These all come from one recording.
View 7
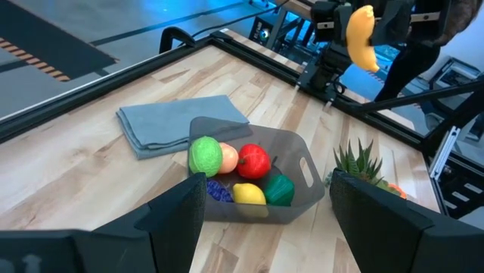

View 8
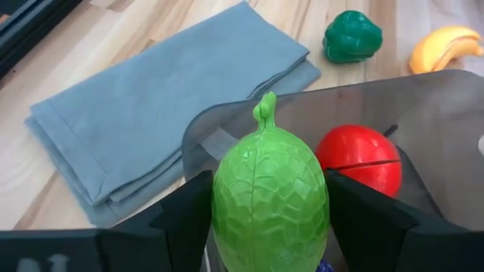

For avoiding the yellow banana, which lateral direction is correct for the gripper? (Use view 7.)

left

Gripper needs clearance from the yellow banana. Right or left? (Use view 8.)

left

